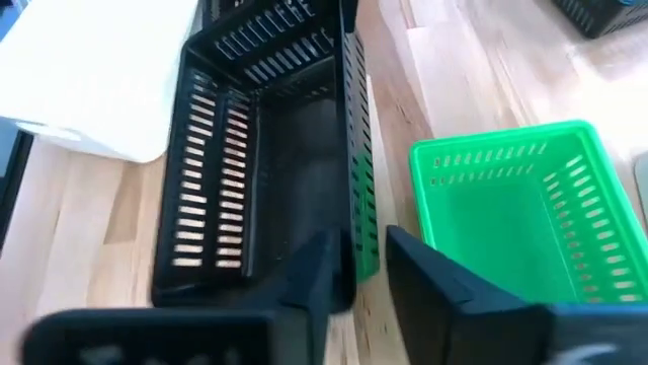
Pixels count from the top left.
Work out how far pixel 439,27 is from the camera's viewpoint. Give it in cm.
Answer:
32.7 cm.
Pick the nearer of pixel 486,56 and pixel 159,252.
Answer:
Pixel 159,252.
Need depth of pixel 60,225 from the camera. Give it in cm.
Answer:
30.2 cm.
